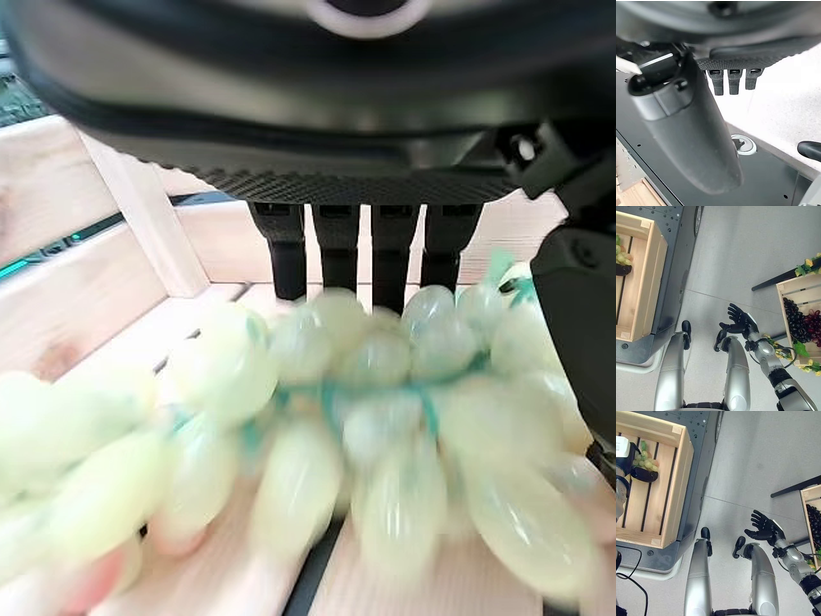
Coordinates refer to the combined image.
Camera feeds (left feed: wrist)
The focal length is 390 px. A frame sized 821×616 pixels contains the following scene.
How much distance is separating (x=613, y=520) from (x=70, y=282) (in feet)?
1.013

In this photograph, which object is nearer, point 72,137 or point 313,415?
point 313,415

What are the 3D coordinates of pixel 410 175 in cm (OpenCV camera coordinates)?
(1.8, -2.3, 6.5)

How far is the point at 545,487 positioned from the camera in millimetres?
78

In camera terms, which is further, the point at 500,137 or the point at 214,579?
the point at 214,579

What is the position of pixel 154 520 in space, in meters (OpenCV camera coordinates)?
(-0.040, 0.057, 0.108)

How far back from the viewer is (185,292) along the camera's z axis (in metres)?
0.326

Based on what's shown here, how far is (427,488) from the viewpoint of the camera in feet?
0.287

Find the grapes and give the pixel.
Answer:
(349, 422)

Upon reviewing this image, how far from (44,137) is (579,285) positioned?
0.315 m

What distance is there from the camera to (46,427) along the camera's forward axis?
108 mm

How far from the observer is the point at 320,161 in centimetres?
5.9

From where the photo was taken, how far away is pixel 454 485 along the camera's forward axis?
0.292 ft

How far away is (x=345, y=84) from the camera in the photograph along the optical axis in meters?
0.046

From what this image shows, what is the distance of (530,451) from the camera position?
0.084 meters

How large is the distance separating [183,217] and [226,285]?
2.34 inches

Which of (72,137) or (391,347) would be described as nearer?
(391,347)

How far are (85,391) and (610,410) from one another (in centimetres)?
12.7
